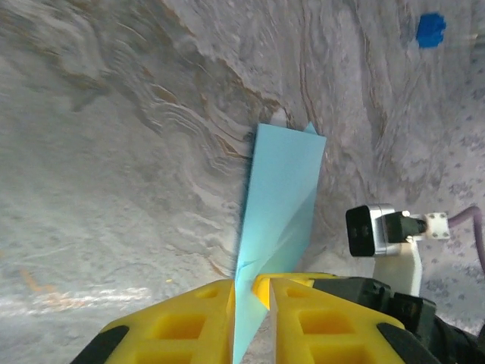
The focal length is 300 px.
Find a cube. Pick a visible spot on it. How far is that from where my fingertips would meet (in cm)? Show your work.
Where the fingertips would meet: pixel (250, 294), depth ≈ 9.3 cm
Cube: pixel (430, 30), depth ≈ 37.8 cm
Forward = object depth - fingertip depth = 37.8 - 9.3 = 28.5 cm
Right of the fingertips ≈ 23.5 cm
Down from the fingertips ≈ -23.0 cm
Distance = sqrt(forward^2 + right^2 + down^2) = sqrt(28.5^2 + 23.5^2 + (-23.0)^2) = 43.5 cm
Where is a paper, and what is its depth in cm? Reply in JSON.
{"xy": [284, 182], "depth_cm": 23.3}
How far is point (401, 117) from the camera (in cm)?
39.8
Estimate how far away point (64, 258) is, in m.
0.129
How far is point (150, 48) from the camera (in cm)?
14.0
